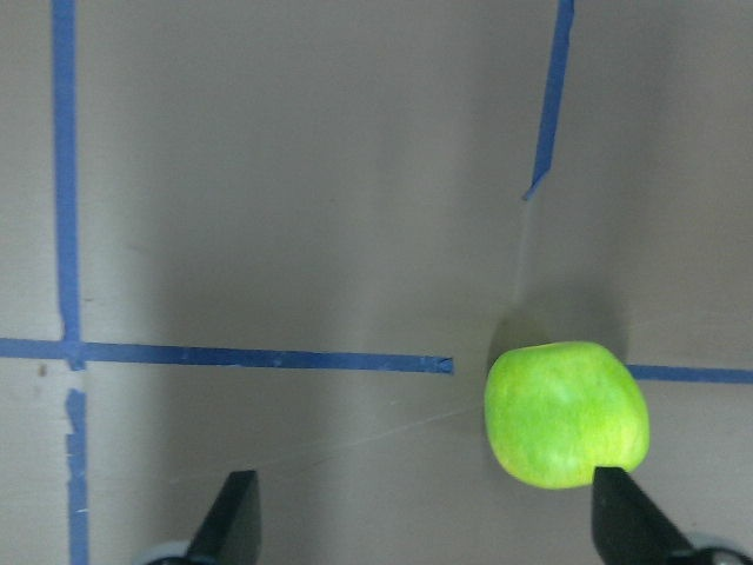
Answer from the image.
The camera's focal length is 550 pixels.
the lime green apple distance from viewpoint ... 11.0 in
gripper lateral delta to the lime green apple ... 3.3 in right
